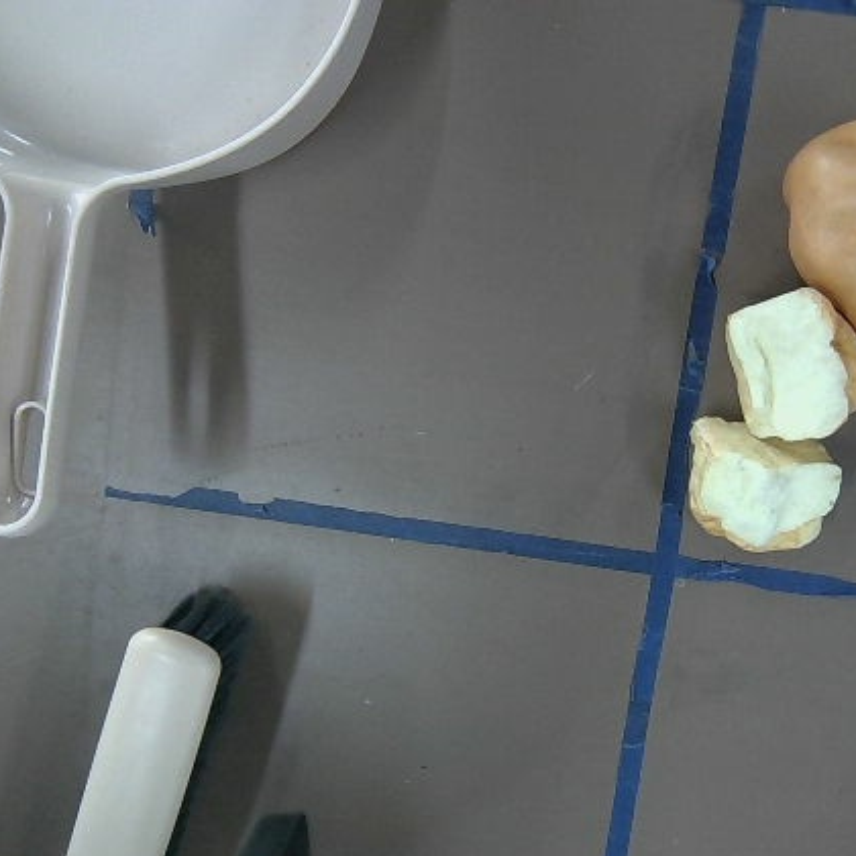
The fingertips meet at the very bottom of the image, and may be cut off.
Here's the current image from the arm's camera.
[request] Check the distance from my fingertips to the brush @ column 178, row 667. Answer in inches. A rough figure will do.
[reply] 11
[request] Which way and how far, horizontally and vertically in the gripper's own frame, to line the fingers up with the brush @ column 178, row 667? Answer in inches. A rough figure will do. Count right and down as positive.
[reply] -6, 2
